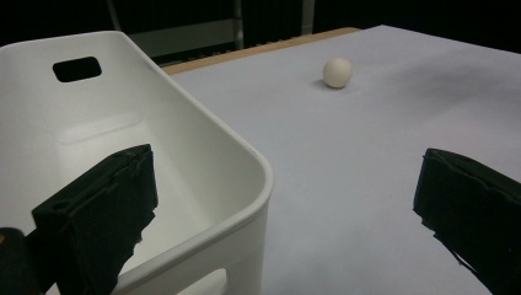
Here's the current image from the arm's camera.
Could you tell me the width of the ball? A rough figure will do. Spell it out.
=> Thirty-seven millimetres
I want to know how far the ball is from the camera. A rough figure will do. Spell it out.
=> Three hundred fifty-four millimetres
